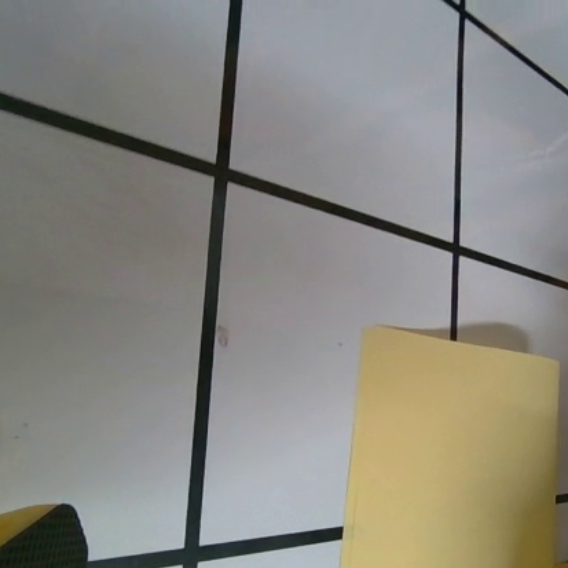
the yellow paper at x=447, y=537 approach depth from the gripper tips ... 7.3 cm
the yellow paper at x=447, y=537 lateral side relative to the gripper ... right
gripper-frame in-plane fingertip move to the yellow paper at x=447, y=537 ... right by 3.8 cm, then down by 7.9 cm
